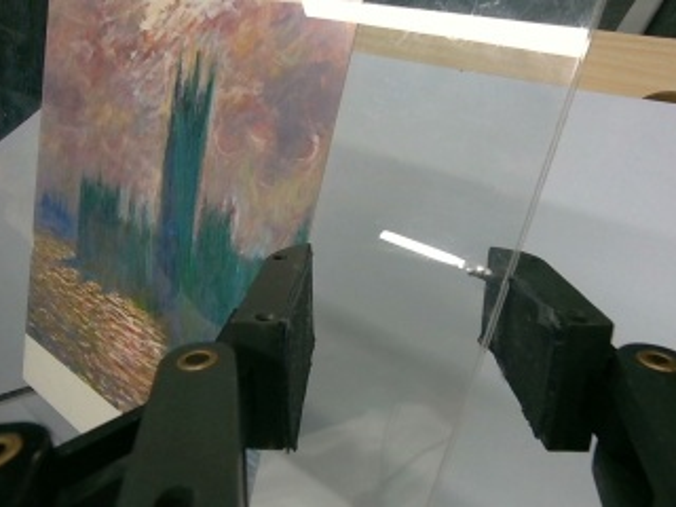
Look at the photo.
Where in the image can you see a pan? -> Not in the image.
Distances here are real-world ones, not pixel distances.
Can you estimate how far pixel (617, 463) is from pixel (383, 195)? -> 7.1 centimetres.
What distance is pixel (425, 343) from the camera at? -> 11.5 centimetres.
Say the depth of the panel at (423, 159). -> 10.2 centimetres.
